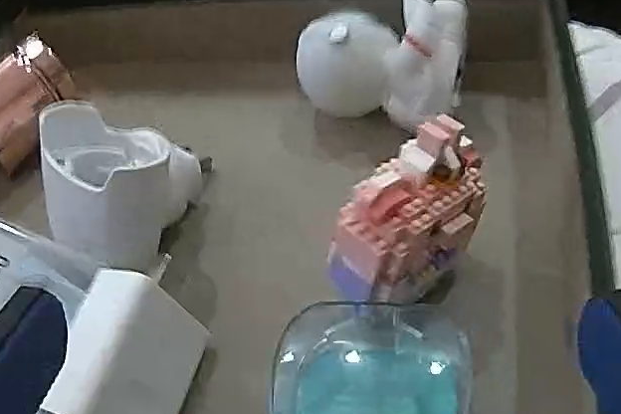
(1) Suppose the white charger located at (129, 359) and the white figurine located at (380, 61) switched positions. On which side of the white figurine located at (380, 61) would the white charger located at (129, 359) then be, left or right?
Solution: Right.
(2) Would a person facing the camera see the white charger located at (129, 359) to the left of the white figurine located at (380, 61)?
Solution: No.
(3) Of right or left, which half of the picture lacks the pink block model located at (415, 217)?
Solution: Left.
